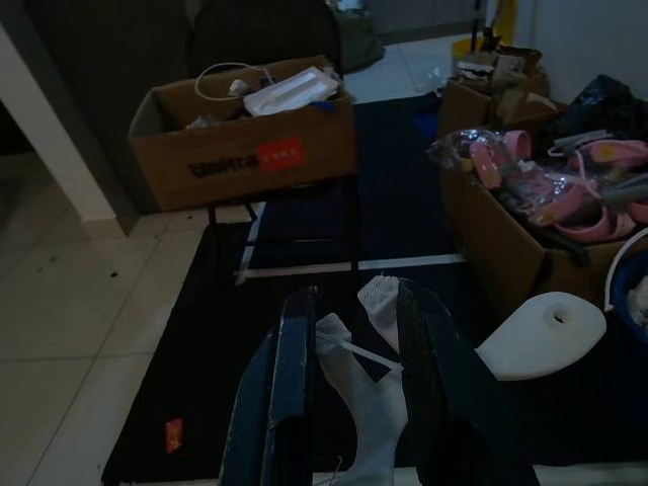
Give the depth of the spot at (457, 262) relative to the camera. It's roughly 117.8 centimetres from the lens.
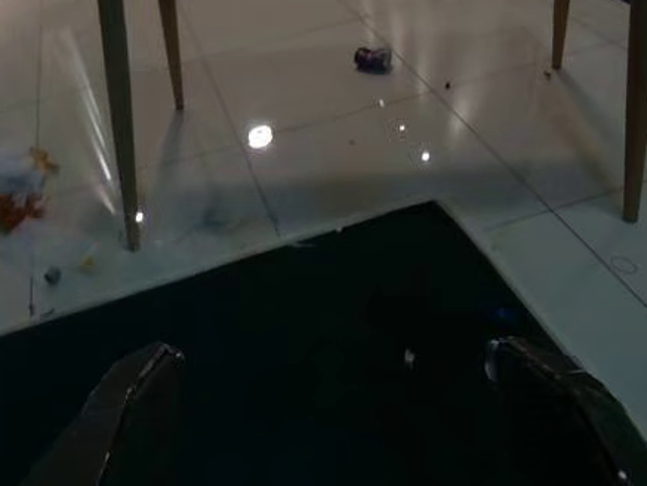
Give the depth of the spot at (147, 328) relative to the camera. It's roughly 107.0 centimetres from the lens.
